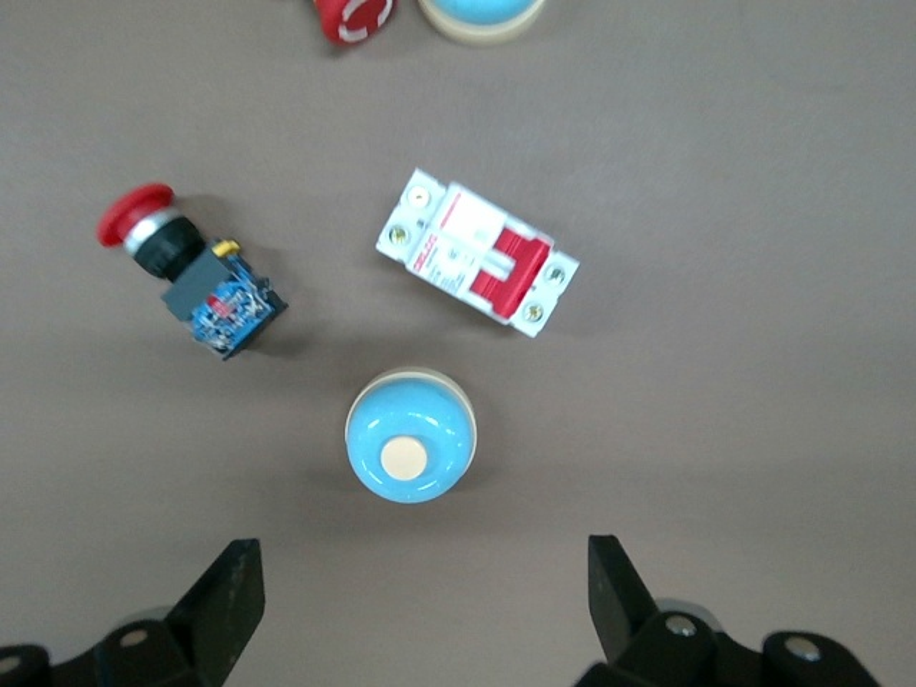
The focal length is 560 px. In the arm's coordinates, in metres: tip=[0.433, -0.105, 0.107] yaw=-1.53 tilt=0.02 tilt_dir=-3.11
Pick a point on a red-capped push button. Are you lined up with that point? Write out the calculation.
Red-capped push button: at (341, 25)
Where the gripper would land: (435, 456)
Gap right in the image ≈ -0.035 m
Gap up in the image ≈ 0.183 m
Image right, in the arm's axes = (cos(yaw), sin(yaw)) = (cos(-1.53), sin(-1.53)) = (0.041, -0.999)
Image up, in the arm's axes = (-sin(yaw), cos(yaw)) = (0.999, 0.041)
Move = gap right × image right + gap up × image up = -0.035 × (0.041, -0.999) + 0.183 × (0.999, 0.041) = (0.181, 0.042) m
Target = tip + move = (0.433, -0.105) + (0.181, 0.042) = (0.614, -0.063) m
Distance to move = √(0.181² + 0.042²) = 0.186 m
Lined up (within 0.02 m)? 0.186 ≥ 0.02, so no
